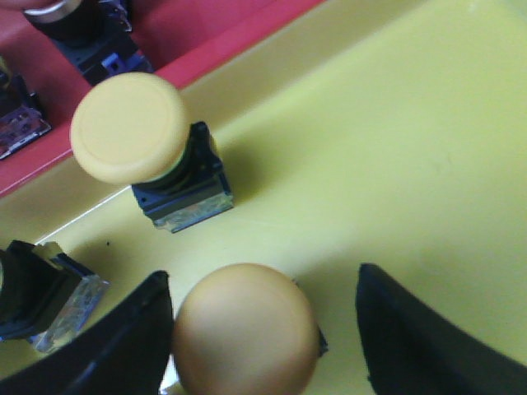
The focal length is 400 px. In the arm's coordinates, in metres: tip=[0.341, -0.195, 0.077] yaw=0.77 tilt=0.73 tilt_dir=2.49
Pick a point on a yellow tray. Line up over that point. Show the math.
Yellow tray: pixel (368, 127)
Spot straight below the gripper: (271, 299)
Error right in the image ≈ 0.042 m
Error up in the image ≈ 0.088 m
Image right, in the arm's axes = (cos(yaw), sin(yaw)) = (cos(0.77), sin(0.77)) = (0.718, 0.696)
Image up, in the arm's axes = (-sin(yaw), cos(yaw)) = (-0.696, 0.718)
Move = error right * image right + error up * image up = 0.042 * (0.718, 0.696) + 0.088 * (-0.696, 0.718) = (-0.031, 0.092) m
Target = tip + move = (0.341, -0.195) + (-0.031, 0.092) = (0.310, -0.103) m
Length of the move = sqrt((-0.031)^2 + 0.092^2) = 0.097 m
Lined up before the move (within 0.02 m)? 0.097 >= 0.02, so no
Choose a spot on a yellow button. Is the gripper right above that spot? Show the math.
Yellow button: pixel (130, 125)
Spot straight below the gripper: (271, 299)
Error right in the image ≈ -0.042 m
Error up in the image ≈ 0.053 m
Image right, in the arm's axes = (cos(yaw), sin(yaw)) = (cos(0.77), sin(0.77)) = (0.718, 0.696)
Image up, in the arm's axes = (-sin(yaw), cos(yaw)) = (-0.696, 0.718)
Move = error right * image right + error up * image up = -0.042 * (0.718, 0.696) + 0.053 * (-0.696, 0.718) = (-0.067, 0.009) m
Target = tip + move = (0.341, -0.195) + (-0.067, 0.009) = (0.274, -0.186) m
Length of the move = sqrt((-0.067)^2 + 0.009^2) = 0.068 m
Lined up (within 0.02 m)? 0.068 >= 0.02, so no
